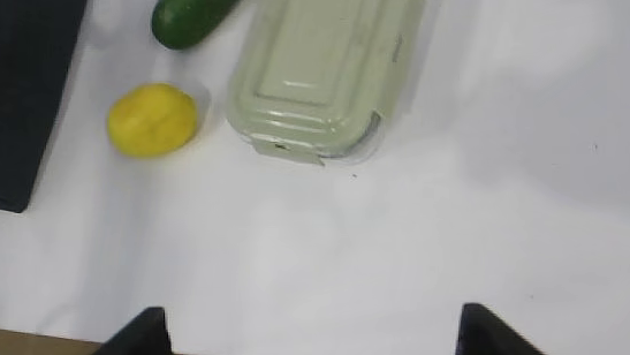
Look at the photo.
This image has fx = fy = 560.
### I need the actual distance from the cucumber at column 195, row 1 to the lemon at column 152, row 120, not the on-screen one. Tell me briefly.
Around 0.099 m.

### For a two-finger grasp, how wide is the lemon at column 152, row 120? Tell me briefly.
My estimate is 0.061 m.

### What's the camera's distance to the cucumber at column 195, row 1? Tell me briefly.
About 0.422 m from the camera.

